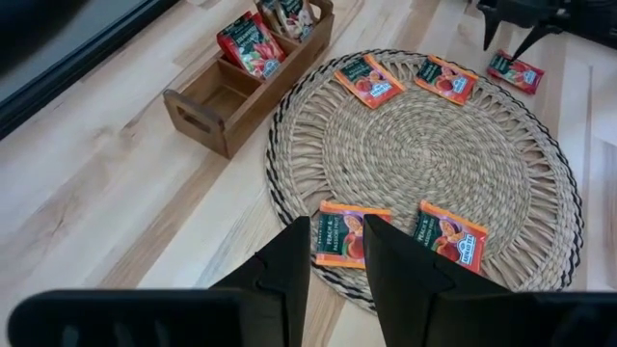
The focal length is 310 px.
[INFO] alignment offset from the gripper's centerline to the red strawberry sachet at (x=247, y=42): 8.5 centimeters to the left and 7.8 centimeters up
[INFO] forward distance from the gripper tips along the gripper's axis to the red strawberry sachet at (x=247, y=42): 29.7 centimeters
